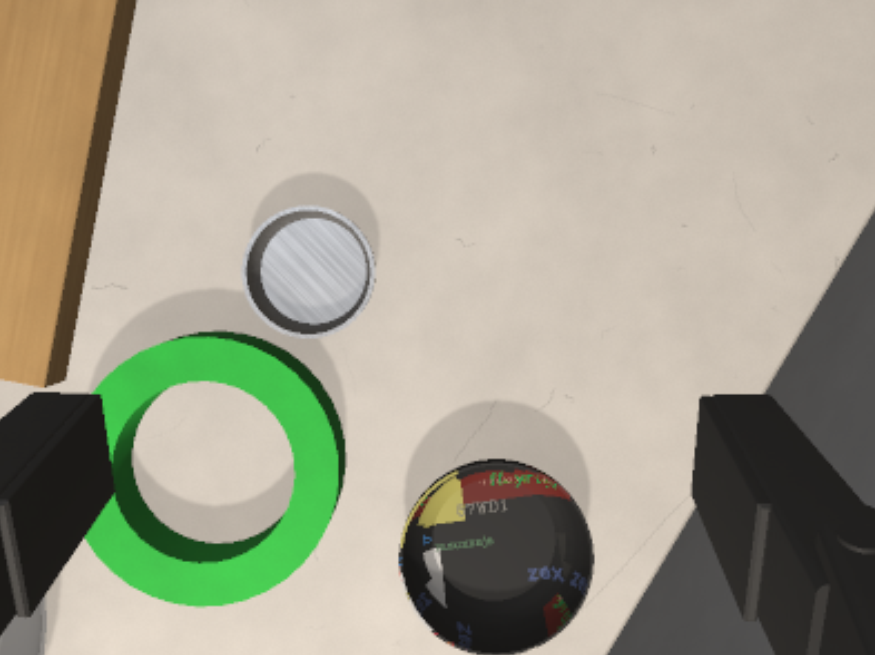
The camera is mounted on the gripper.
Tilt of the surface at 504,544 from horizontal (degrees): 0
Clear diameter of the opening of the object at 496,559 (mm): 78
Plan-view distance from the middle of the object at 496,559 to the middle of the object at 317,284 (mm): 142
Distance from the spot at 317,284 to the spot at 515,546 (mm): 145
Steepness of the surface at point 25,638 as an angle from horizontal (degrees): 29
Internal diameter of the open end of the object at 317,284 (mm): 52
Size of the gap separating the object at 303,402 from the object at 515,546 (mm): 30
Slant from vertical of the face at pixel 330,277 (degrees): 90
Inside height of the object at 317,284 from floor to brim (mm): 14
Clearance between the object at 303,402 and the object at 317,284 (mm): 9
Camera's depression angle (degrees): 84
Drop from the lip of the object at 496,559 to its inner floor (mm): 24
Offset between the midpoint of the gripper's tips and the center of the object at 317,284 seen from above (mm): 56
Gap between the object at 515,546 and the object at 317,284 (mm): 74
